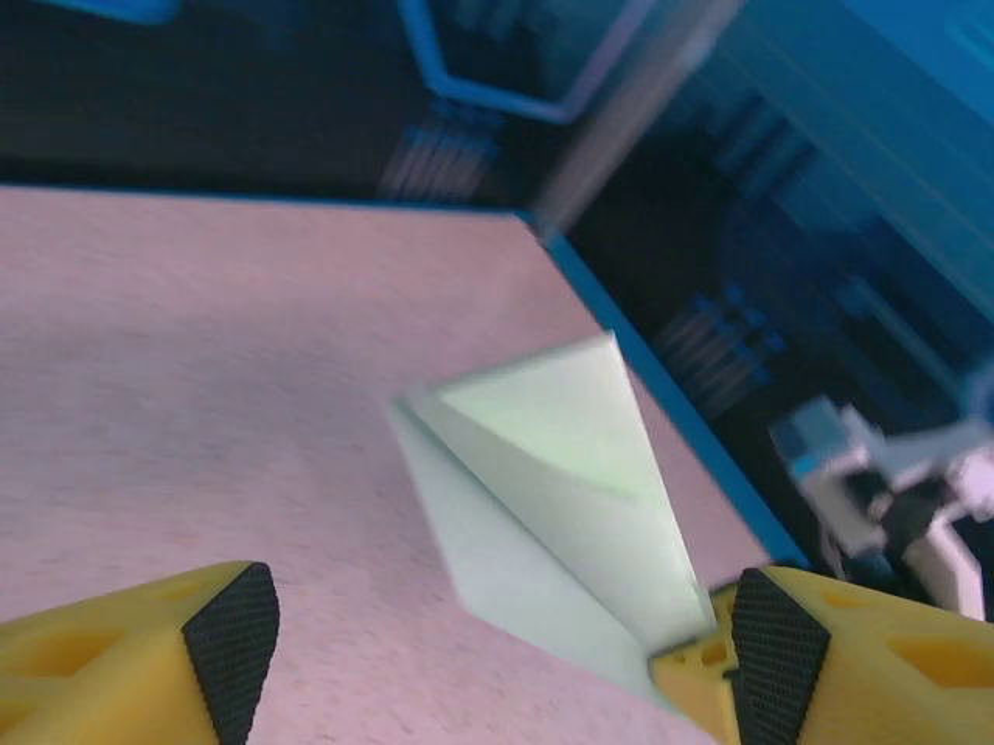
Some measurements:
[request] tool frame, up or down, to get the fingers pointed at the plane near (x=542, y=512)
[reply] down
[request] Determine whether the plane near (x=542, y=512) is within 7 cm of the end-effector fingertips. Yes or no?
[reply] no
